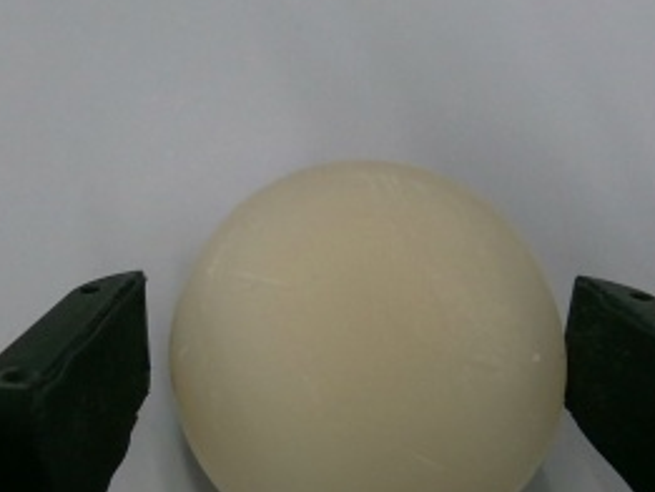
**Depth order question: does the spot at column 601, row 433 come after the spot at column 606, row 473 going away from the camera?
A. No B. Yes**
A.

**what is distance of the spot at column 322, row 86 to the camera
A. 50.8 cm B. 26.6 cm C. 13.9 cm**
C.

**Would you say the spot at column 186, row 38 lies more than 6.5 cm from where the camera is?
A. No B. Yes**
B.

**Who is nearer to the camera, the spot at column 412, row 315 or the spot at column 578, row 84?
A. the spot at column 578, row 84 B. the spot at column 412, row 315**
B.

**Need depth of the spot at column 48, row 352 from the camera.
A. 1.5 cm B. 3.2 cm C. 6.8 cm**
C.

**how far the spot at column 578, row 84 from the spot at column 412, row 315
A. 8.9 cm B. 20.4 cm C. 31.0 cm D. 13.5 cm**
A.

